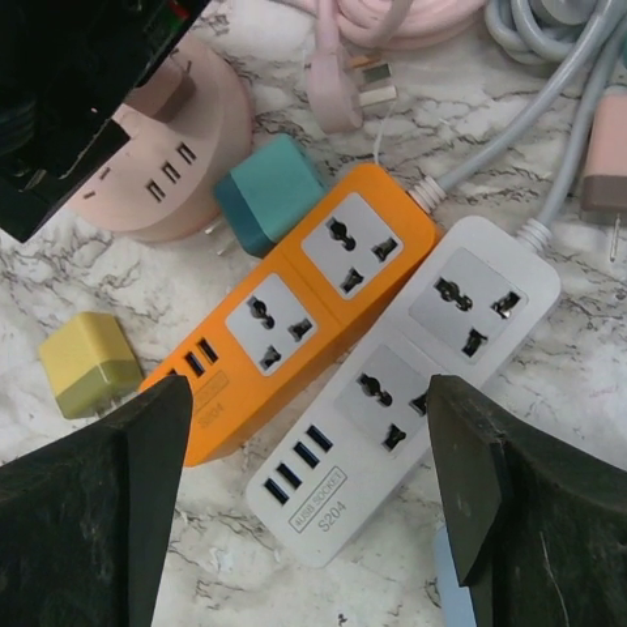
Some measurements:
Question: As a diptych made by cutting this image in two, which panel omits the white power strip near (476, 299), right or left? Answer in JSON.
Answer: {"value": "left"}

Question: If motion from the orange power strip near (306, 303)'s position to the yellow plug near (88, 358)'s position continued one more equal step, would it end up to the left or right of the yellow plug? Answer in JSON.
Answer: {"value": "left"}

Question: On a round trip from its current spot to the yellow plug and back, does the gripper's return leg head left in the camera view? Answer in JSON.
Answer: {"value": "no"}

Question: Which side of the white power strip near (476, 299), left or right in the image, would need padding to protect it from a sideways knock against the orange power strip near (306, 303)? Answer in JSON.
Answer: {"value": "left"}

